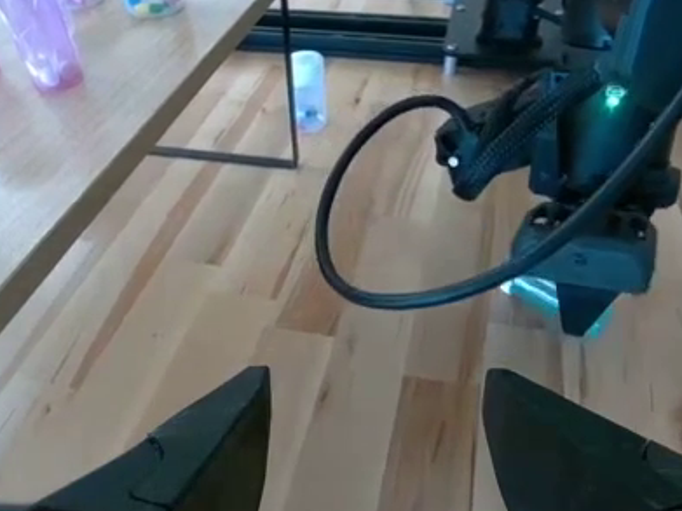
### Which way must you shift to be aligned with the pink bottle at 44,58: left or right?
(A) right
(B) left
(B)

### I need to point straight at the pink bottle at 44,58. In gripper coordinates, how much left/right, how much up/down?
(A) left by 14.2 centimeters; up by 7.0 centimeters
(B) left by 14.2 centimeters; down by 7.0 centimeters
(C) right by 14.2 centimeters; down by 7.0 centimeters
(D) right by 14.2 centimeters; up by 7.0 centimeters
(A)

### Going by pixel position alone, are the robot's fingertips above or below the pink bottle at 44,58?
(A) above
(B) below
(B)

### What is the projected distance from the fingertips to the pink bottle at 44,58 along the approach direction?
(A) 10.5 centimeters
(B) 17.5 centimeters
(B)

